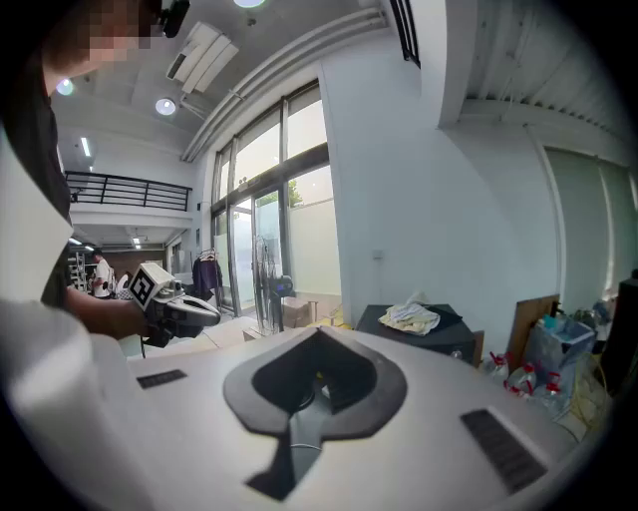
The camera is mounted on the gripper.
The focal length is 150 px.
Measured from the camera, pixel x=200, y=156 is 12.1 feet away.
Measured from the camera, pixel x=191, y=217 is 12.4 feet away.
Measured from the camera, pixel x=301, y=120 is 6.9 feet away.
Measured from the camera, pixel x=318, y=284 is 6.8 feet away.
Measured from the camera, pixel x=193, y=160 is 12.4 feet away.
